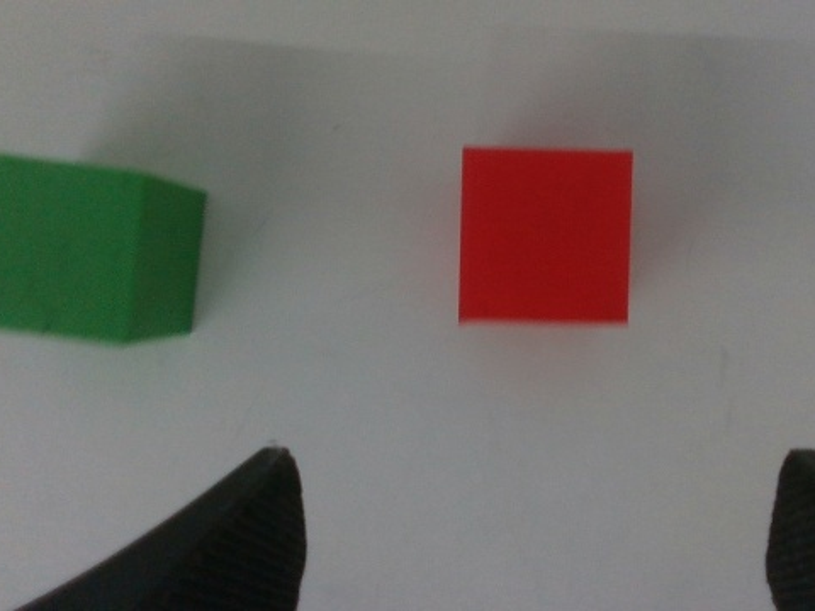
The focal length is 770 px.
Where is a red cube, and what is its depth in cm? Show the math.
Position in the image: (545, 235)
Endpoints: (543, 321), (547, 150)
Size in the image = √((547 - 543)² + (321 - 150)²) = 171 px
Physical size ≈ 4.9 cm
Depth = focal length × physical size / size in the image = 770 × 4.9 / 171 = 22.1 cm
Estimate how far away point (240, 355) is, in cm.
27.2
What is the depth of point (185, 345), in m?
0.272
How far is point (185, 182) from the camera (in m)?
0.272
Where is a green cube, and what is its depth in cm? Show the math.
Position in the image: (75, 248)
Endpoints: (71, 336), (93, 164)
Size in the image = √((93 - 71)² + (336 - 164)²) = 173 px
Physical size ≈ 5.0 cm
Depth = focal length × physical size / size in the image = 770 × 5.0 / 173 = 22.3 cm
